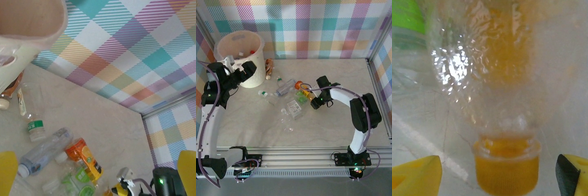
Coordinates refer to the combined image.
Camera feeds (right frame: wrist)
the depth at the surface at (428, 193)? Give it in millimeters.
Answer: approximately 79 mm
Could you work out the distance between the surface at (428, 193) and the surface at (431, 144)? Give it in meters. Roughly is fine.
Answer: approximately 0.04 m
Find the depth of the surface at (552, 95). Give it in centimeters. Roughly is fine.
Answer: approximately 11 cm
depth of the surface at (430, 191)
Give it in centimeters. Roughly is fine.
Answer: approximately 8 cm
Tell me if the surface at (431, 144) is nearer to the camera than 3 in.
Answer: no
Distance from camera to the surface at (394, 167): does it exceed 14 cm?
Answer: no
